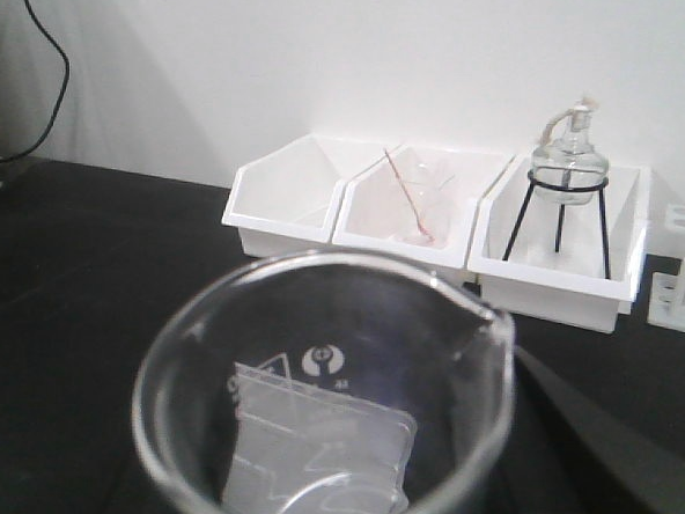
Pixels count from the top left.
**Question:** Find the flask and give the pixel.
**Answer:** x=568, y=156

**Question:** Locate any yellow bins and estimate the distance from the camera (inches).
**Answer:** No yellow bins in view, so I can't say.

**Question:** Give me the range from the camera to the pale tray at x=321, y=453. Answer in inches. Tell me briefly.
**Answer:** 4.9 inches.

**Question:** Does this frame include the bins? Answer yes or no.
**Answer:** Yes.

